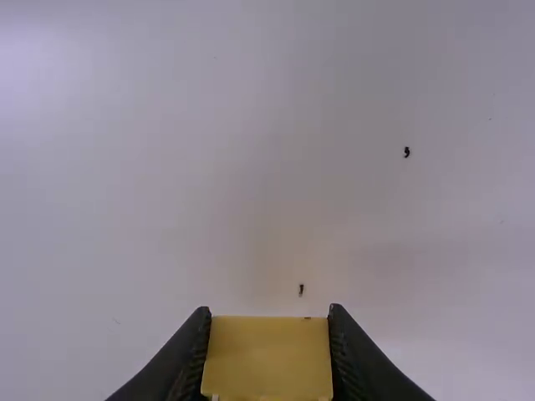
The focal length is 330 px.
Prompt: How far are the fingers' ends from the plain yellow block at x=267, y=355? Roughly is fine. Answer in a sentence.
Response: The plain yellow block at x=267, y=355 sits 15 mm from the gripper's fingertips.

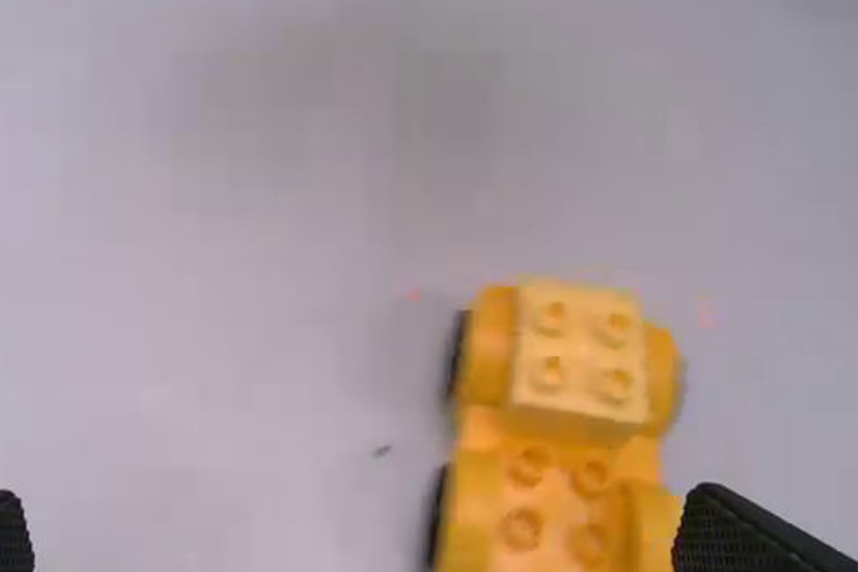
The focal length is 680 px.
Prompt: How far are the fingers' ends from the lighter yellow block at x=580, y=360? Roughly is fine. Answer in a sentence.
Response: The lighter yellow block at x=580, y=360 sits 88 mm from the gripper's fingertips.

